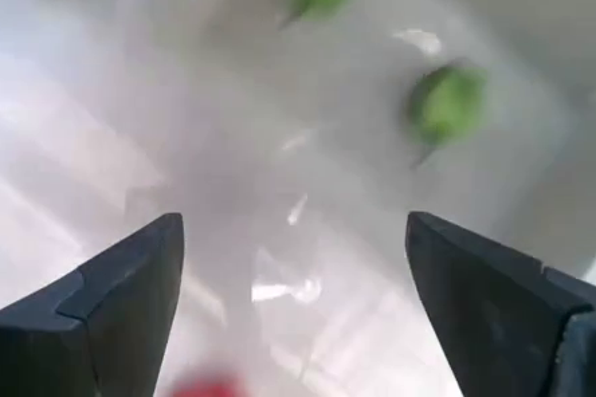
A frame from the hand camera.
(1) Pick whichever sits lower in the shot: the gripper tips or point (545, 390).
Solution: Point (545, 390) is lower in the shot.
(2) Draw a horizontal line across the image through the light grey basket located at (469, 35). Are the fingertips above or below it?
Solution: The fingertips appear below the light grey basket located at (469, 35) in the image.
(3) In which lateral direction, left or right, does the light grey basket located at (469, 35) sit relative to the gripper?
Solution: From what I can see, right.
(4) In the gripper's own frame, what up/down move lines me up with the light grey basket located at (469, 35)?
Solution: The gripper should go 36 mm up.
